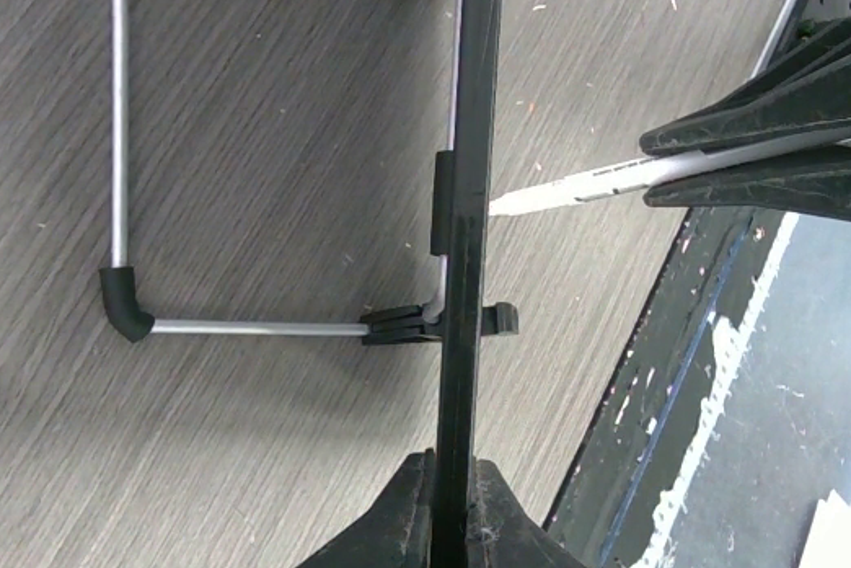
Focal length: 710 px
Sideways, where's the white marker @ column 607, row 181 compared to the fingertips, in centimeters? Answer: From here, 5.3cm to the right.
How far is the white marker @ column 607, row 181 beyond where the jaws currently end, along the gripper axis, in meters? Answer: The white marker @ column 607, row 181 is 0.122m ahead.
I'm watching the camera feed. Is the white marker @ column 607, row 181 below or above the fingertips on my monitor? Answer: In the picture, the white marker @ column 607, row 181 is above the fingertips.
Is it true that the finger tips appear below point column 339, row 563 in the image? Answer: No.
